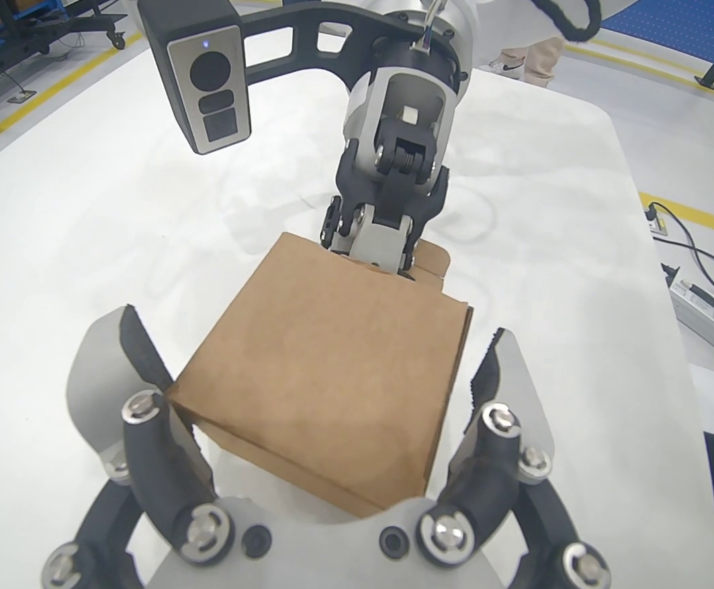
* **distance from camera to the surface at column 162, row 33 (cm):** 11
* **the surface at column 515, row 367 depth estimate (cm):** 10
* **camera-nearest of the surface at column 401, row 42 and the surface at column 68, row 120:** surface at column 401, row 42
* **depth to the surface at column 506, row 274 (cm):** 25
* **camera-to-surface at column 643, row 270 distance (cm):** 28
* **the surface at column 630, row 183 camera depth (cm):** 35
